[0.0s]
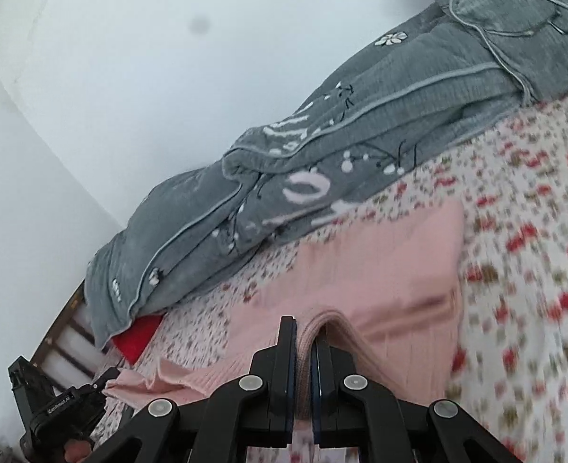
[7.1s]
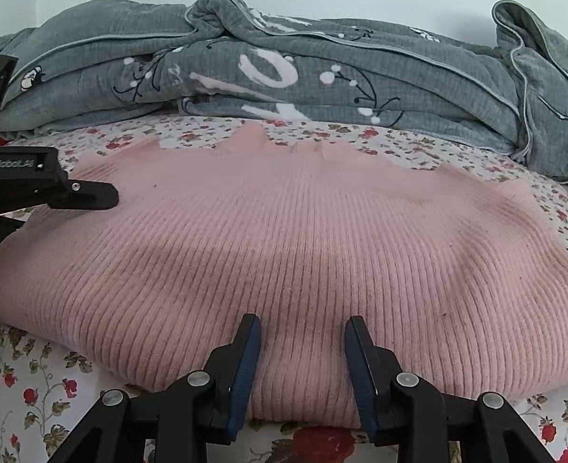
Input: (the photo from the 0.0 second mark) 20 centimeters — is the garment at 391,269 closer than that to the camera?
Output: no
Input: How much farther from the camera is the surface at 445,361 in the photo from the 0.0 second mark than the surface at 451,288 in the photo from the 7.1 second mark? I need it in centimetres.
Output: 8.0
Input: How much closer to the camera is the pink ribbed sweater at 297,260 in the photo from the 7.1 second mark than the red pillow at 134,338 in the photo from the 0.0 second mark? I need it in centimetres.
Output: 80.2
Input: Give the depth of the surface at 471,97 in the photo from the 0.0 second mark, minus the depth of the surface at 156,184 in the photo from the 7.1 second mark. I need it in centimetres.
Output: 18.1
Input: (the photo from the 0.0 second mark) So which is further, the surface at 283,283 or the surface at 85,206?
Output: surface at 85,206
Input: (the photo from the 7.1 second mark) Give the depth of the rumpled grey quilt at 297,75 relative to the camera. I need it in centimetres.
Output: 40.8
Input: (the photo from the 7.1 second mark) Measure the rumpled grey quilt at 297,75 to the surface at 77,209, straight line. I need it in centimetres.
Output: 37.3
